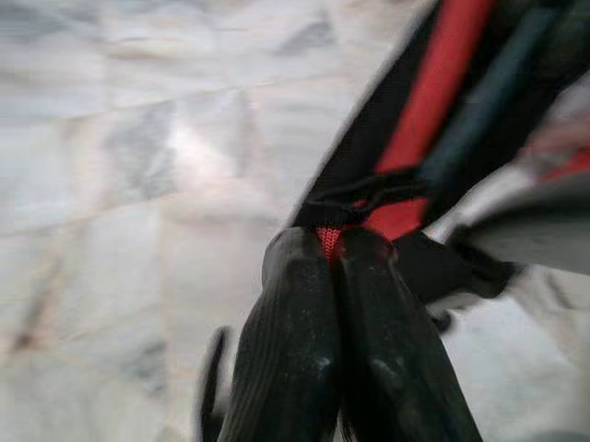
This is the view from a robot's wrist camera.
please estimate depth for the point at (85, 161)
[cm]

82.4 centimeters or so.

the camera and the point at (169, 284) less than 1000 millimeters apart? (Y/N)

Y

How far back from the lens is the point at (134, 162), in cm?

About 83.2 centimeters from the camera.

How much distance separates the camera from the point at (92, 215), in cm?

It's 79.8 centimeters away.

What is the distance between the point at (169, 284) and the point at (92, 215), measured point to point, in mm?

~231 millimeters

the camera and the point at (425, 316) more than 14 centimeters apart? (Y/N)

N

